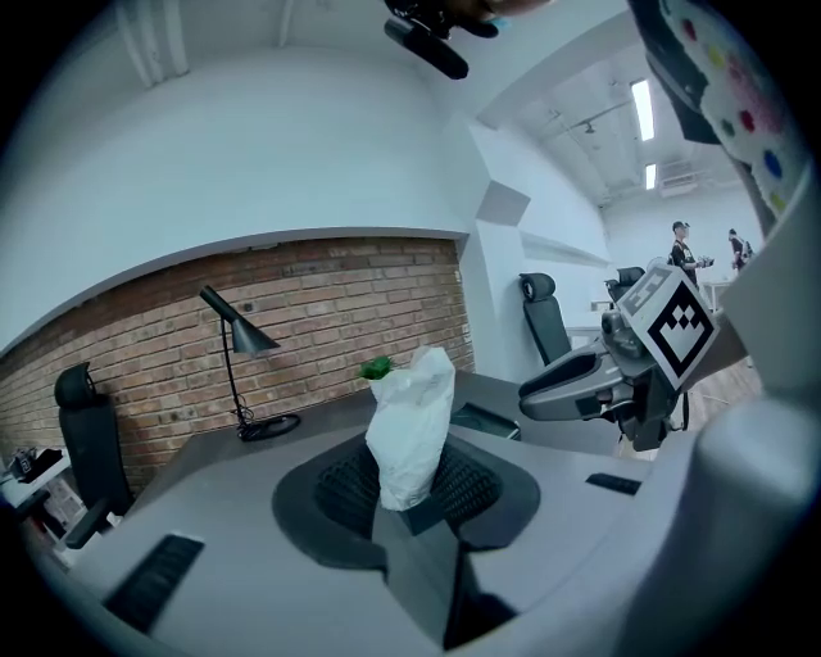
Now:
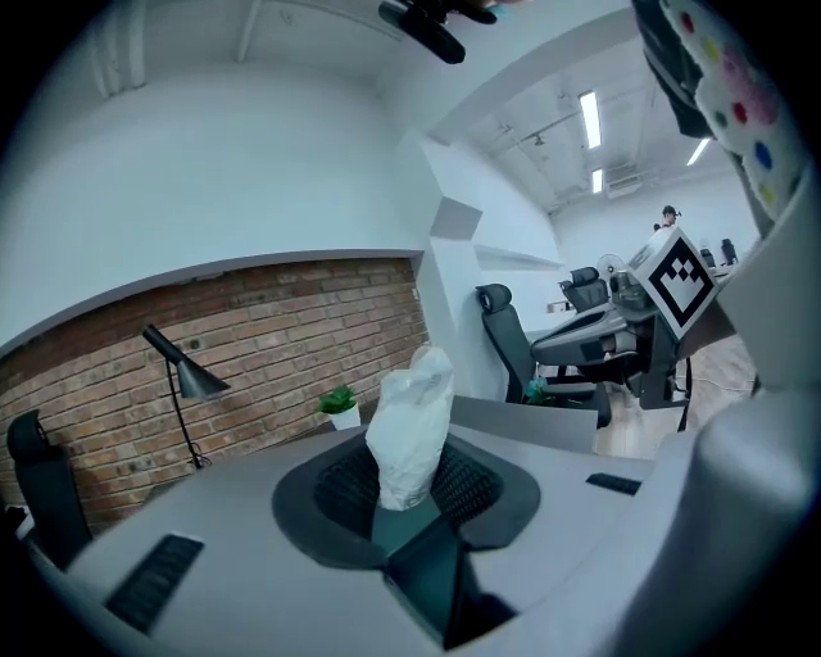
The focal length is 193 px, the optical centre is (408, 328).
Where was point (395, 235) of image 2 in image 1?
[442, 216]
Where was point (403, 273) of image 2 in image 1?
[447, 255]
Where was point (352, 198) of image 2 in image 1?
[401, 179]
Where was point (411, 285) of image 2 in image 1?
[454, 267]
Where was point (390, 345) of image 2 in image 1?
[430, 324]
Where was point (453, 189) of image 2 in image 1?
[501, 173]
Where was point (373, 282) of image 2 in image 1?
[418, 262]
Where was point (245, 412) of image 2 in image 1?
[290, 372]
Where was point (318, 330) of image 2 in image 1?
[364, 302]
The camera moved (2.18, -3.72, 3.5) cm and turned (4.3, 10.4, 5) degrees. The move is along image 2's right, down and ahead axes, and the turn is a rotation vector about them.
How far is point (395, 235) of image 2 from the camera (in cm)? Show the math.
Match in image 1: (442, 216)
Lens distortion: too large to triangulate
Depth: about 91.5 cm
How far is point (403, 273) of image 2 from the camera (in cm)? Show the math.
Match in image 1: (447, 255)
Lens distortion: small
With the camera's turn undone = (447, 255) rotated by (-4.3, -10.4, -5) degrees = (405, 271)
Shift in x = 405 - 403 = 2 px, too small to triangulate
Depth: about 109.4 cm
